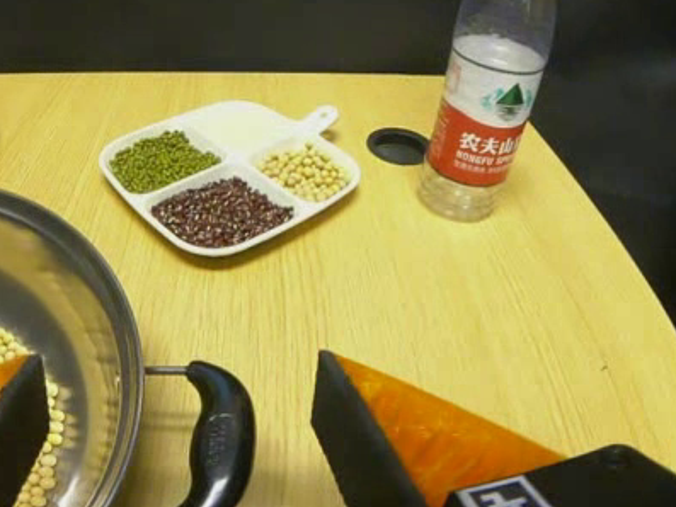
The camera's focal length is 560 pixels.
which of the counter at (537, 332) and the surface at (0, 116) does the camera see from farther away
the surface at (0, 116)

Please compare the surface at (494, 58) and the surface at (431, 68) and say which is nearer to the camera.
the surface at (494, 58)

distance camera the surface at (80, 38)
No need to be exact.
51cm

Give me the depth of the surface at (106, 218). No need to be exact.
36cm

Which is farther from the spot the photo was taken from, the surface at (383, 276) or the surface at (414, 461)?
the surface at (383, 276)

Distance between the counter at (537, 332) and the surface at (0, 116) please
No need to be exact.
51cm

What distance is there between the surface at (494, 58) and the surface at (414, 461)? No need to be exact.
28cm

